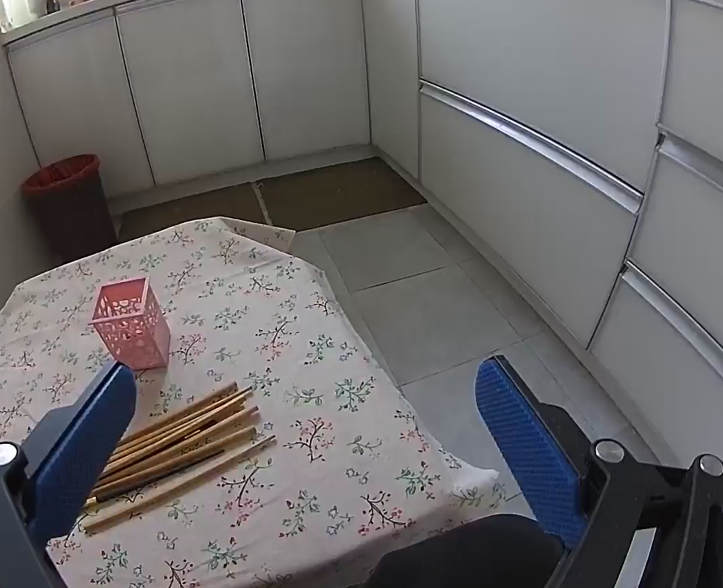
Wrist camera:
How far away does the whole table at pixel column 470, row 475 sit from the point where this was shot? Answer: The whole table at pixel column 470, row 475 sits about 41.3cm away.
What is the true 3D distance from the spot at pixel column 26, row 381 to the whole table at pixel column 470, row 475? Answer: Straight line: 60.0cm.
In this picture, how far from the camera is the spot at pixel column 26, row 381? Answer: Maybe 46.3cm.
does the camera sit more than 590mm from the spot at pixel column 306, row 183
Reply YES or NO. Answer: YES
